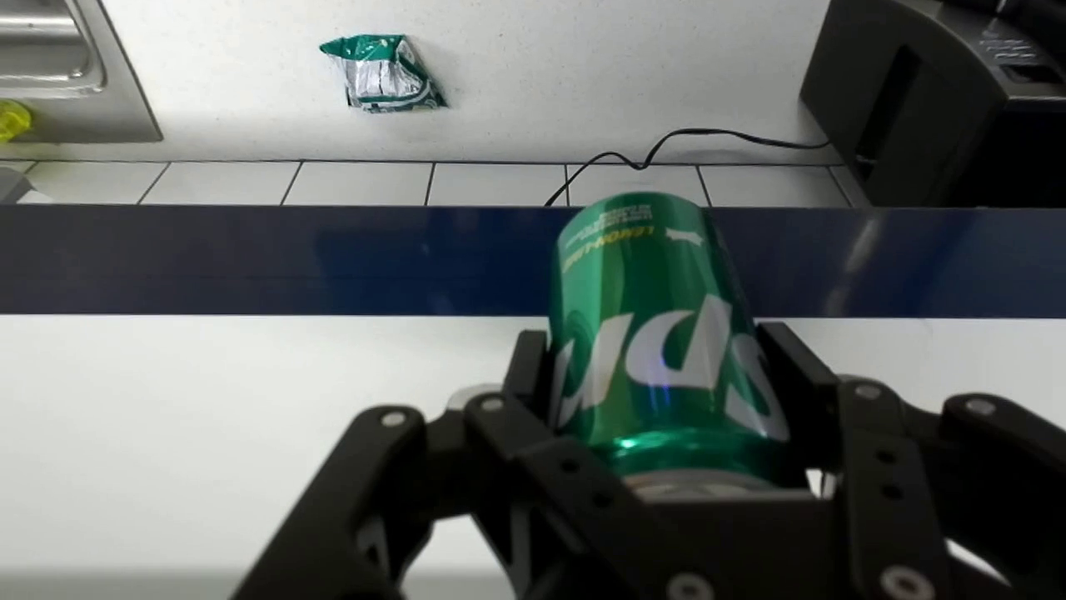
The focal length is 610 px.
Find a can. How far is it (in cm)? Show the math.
Location: (641, 267)
Edge pixels: (551, 337), (754, 337)
Size in pixels = 754 - 551 = 203 px
True size: about 4.9 cm
Depth = focal length * true size / size in pixels = 610 * 4.9 / 203 = 14.7 cm
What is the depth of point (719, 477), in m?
0.116
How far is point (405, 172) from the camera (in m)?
0.915
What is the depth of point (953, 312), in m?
0.245
